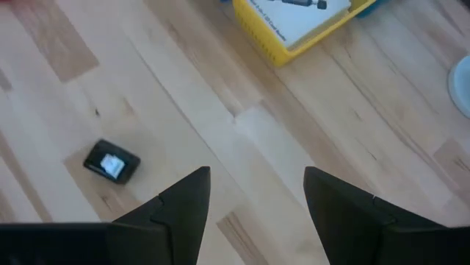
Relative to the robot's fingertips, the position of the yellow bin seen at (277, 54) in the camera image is higher.
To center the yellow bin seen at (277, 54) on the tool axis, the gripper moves 3.6 cm to the right and 4.6 cm up.
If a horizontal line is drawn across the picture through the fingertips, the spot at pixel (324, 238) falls below it.
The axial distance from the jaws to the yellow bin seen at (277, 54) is 18.2 cm.
